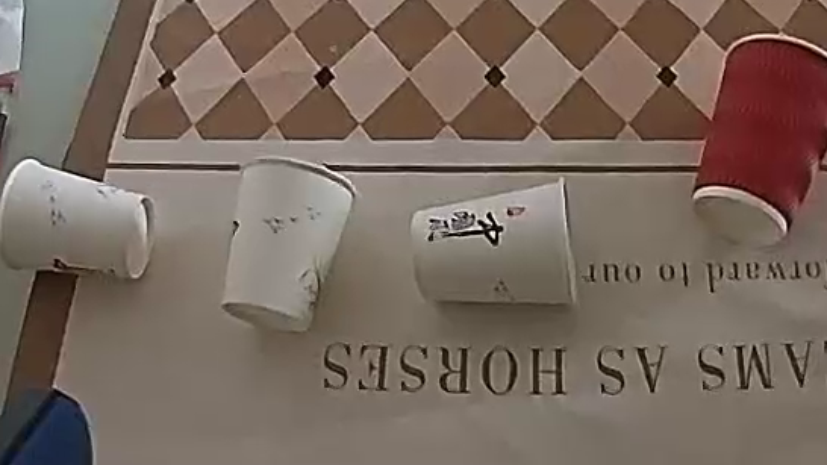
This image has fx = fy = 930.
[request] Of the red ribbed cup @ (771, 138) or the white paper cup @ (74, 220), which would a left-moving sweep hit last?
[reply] the white paper cup
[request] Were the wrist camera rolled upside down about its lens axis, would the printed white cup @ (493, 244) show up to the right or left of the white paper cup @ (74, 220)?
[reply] left
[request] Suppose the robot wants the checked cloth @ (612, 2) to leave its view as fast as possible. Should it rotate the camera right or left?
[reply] left
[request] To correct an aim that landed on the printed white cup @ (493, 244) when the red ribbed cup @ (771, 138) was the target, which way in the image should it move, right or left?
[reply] right
